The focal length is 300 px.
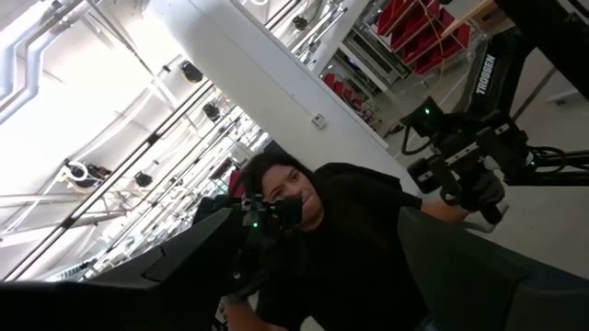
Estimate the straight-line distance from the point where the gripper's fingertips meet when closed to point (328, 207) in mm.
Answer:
579

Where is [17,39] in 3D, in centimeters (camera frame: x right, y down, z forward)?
(-164.6, -76.7, 177.1)

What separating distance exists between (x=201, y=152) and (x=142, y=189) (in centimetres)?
110.2

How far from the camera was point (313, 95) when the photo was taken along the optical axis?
2.628 metres

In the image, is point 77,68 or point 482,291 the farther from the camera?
point 77,68

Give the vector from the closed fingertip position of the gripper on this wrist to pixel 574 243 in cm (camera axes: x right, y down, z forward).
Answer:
(125.6, 32.4, 120.7)

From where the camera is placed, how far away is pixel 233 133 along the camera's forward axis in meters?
4.987

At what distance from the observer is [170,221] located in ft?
15.899

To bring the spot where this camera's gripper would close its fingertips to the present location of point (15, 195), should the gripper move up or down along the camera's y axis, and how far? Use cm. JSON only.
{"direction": "down", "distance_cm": 28.1}

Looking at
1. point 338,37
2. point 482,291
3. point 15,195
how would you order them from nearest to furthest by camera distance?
point 482,291 < point 15,195 < point 338,37

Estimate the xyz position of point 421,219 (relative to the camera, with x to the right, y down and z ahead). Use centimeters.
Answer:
(4.0, 1.6, 9.3)

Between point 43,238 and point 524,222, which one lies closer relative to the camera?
point 524,222

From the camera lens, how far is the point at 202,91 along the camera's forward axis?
4.082 m

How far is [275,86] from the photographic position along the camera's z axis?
254.2 cm

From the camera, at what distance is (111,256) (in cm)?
466.2

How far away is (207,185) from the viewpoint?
4938mm

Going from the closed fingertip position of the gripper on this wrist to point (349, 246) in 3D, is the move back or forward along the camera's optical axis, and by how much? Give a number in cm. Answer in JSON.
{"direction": "forward", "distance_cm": 54.4}

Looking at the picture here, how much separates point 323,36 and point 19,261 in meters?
5.273

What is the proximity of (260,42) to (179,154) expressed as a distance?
2915mm

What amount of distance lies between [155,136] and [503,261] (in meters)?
4.297

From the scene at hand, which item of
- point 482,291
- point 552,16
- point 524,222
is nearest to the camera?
point 482,291

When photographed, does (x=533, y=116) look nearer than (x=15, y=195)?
Yes

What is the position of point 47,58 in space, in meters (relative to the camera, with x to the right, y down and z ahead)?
(-1.855, -0.825, 2.238)

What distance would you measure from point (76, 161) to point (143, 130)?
914 millimetres

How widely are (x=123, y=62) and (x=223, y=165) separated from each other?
2.400m

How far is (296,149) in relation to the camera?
2647 millimetres

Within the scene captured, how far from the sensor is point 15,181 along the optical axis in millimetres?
2940
